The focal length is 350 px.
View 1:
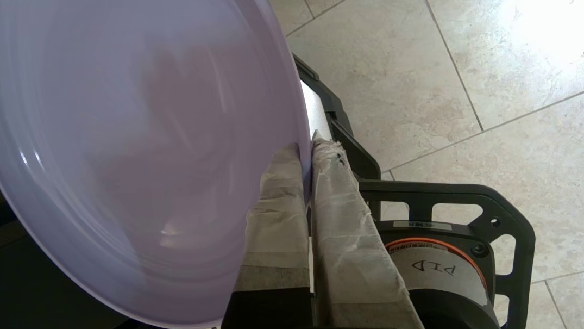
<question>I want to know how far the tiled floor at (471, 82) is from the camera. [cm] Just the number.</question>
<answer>62.6</answer>
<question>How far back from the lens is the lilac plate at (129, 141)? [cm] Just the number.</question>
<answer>19.6</answer>
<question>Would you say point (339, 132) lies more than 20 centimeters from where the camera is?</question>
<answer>yes</answer>
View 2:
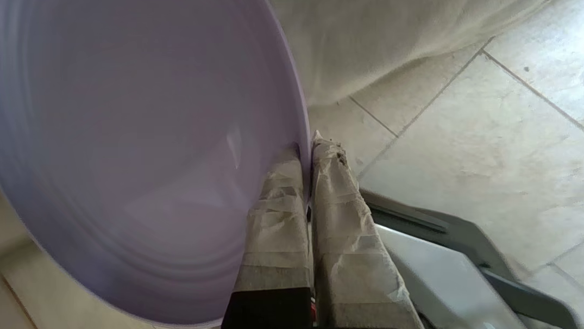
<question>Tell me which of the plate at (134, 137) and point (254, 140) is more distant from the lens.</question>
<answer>plate at (134, 137)</answer>
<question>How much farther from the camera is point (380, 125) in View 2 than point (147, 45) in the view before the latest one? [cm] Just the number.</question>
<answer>45.4</answer>
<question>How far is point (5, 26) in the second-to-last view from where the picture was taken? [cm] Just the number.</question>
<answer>16.3</answer>
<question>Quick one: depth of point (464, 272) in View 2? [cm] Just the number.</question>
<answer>41.2</answer>
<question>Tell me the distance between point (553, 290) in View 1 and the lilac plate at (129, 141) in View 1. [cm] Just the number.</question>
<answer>84.1</answer>
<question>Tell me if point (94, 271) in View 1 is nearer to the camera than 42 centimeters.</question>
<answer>yes</answer>
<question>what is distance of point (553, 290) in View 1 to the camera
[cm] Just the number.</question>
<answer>70.8</answer>
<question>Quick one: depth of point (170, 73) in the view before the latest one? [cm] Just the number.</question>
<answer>17.4</answer>
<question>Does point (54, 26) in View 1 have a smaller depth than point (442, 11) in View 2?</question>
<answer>no</answer>
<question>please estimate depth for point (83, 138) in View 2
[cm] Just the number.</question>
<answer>19.6</answer>
